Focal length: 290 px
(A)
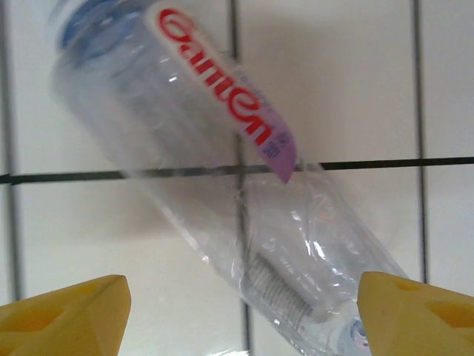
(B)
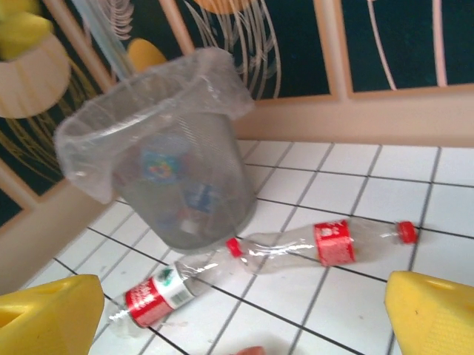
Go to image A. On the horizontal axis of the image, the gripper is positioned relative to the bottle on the right.
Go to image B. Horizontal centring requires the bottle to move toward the left.
